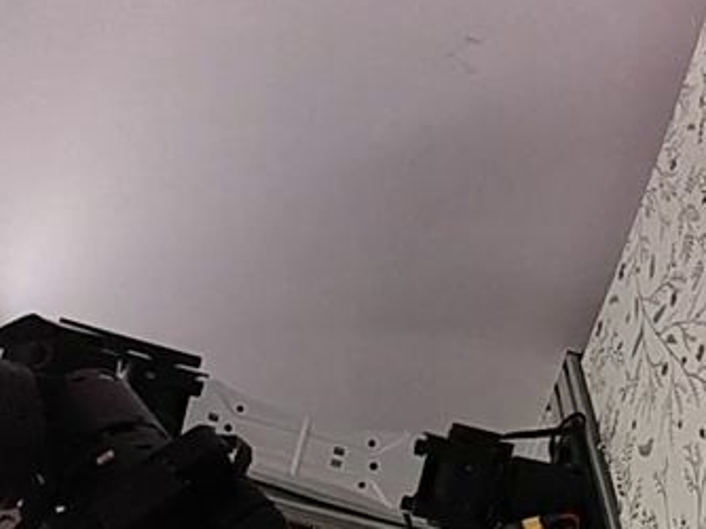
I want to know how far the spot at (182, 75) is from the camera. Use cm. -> About 73.7 cm.
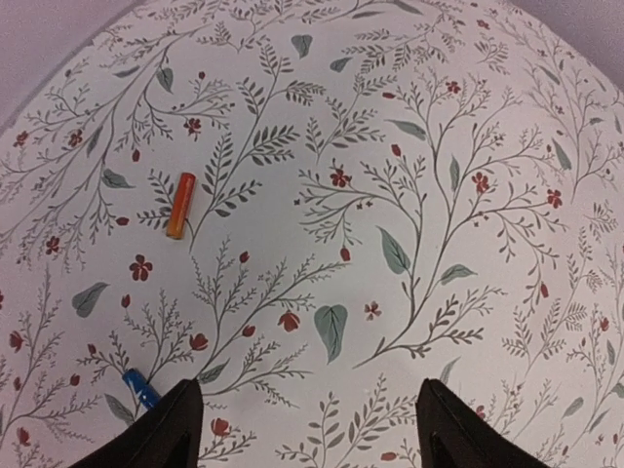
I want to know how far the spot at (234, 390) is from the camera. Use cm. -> About 17.5 cm.
